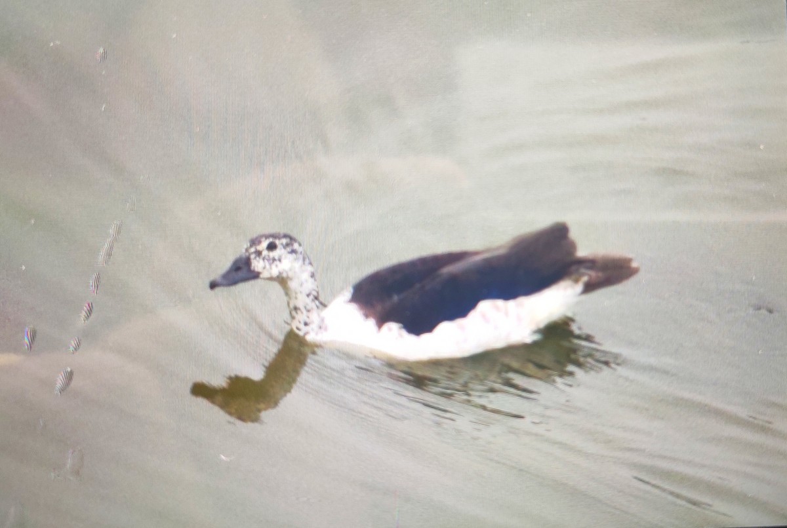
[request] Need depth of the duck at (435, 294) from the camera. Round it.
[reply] about 1.3 meters
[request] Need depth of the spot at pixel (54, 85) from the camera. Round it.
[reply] about 1.2 meters
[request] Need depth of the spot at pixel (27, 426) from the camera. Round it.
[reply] about 1.2 meters
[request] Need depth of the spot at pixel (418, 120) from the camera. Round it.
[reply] about 1.3 meters
